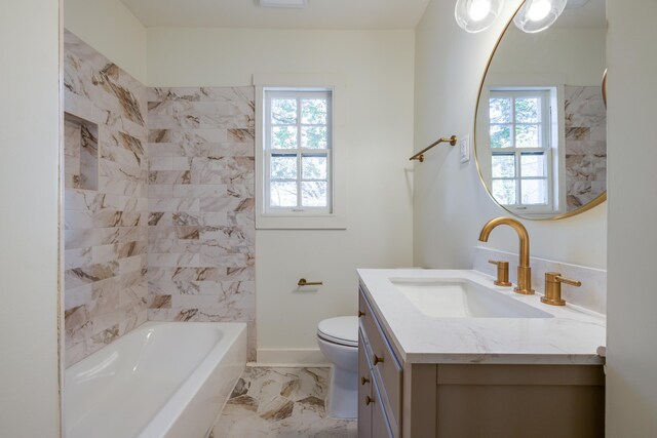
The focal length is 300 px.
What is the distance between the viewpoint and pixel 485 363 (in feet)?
1.63

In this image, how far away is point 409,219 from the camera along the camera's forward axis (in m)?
2.20

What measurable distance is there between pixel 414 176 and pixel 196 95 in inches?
66.6

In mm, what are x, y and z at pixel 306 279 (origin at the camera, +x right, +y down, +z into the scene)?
(-162, 446, 2189)

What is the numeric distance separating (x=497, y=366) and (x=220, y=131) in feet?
7.11

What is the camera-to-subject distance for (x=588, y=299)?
76 centimetres

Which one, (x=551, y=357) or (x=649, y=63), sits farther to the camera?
(x=551, y=357)

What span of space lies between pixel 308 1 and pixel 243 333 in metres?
2.19

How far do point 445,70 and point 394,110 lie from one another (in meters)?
0.57

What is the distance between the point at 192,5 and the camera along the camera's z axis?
1.94m

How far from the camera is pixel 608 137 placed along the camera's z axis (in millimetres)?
473

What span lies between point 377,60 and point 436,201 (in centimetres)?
117

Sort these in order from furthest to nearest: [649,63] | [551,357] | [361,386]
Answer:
[361,386], [551,357], [649,63]

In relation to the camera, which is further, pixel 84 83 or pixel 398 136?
pixel 398 136

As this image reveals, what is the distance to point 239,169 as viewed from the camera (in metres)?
2.16

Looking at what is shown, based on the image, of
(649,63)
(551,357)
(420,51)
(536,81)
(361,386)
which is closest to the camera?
(649,63)

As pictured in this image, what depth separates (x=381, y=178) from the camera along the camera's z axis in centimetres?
219

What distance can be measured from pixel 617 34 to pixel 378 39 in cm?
200

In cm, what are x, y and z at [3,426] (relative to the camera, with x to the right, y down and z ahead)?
(-52, 33, 48)

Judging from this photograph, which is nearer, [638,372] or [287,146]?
[638,372]

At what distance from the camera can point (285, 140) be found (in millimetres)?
2275

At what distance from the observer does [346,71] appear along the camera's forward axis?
7.14 ft

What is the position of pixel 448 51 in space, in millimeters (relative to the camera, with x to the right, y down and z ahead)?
(646, -904, 1606)
